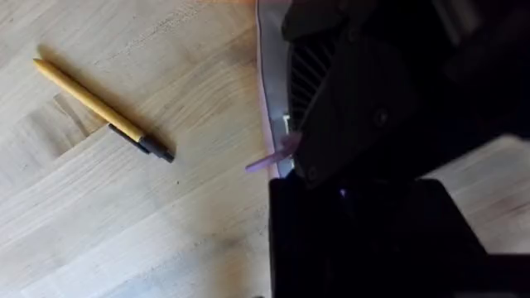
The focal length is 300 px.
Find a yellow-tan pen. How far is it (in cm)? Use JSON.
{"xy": [122, 127], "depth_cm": 26.5}
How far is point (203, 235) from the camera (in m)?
0.288
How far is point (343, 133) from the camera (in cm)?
10.1
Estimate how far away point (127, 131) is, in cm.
26.5
